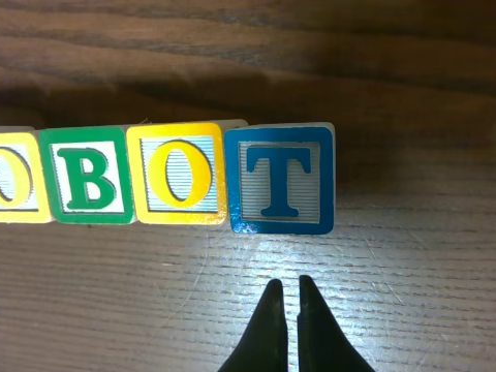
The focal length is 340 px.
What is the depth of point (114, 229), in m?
0.140
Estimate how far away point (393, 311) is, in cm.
12.6
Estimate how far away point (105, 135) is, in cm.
9.9
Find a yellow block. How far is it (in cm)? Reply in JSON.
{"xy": [179, 186], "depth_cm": 9.8}
